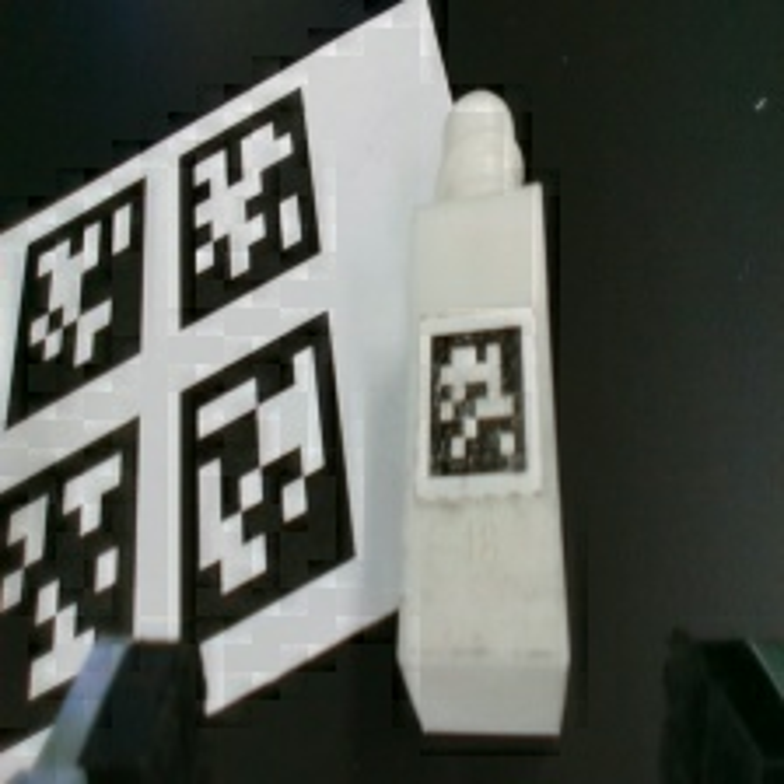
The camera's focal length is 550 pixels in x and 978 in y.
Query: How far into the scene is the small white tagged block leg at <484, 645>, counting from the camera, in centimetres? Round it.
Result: 10 cm
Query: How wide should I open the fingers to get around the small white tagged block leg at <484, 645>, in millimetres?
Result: 28 mm
